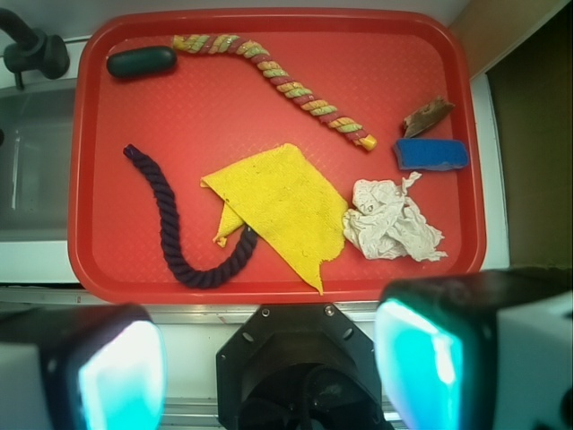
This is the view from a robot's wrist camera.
Measure the blue sponge seen at (430, 154) to the yellow cloth seen at (282, 205), straight line. (in inches)
6.1 in.
Measure the red tray seen at (270, 292) to the brown scrap seen at (429, 113), straight line. (in inches)
9.1 in.
Measure the point at (51, 278) to the point at (289, 59), straight line. (in inches)
13.2 in.
Measure the point at (224, 151) to the dark green capsule seen at (141, 62), straight line. (in inches)
4.8 in.
Measure the point at (186, 44) to the point at (329, 196), straight line. (in inches)
8.4 in.
Measure the point at (100, 168) to the point at (413, 144), straight line. (in inches)
12.3 in.
Compute the depth of the brown scrap seen at (429, 113) in camera coordinates. (in inches)
11.0 in.
depth of the red tray seen at (270, 292)
(in inches)
11.0 in.
